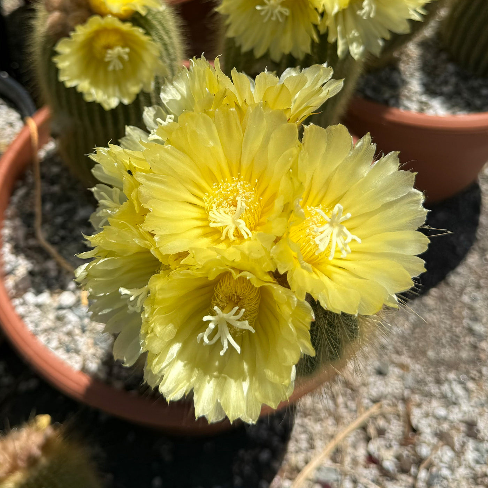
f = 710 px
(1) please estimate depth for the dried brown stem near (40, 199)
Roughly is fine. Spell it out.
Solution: Thirty-three centimetres.
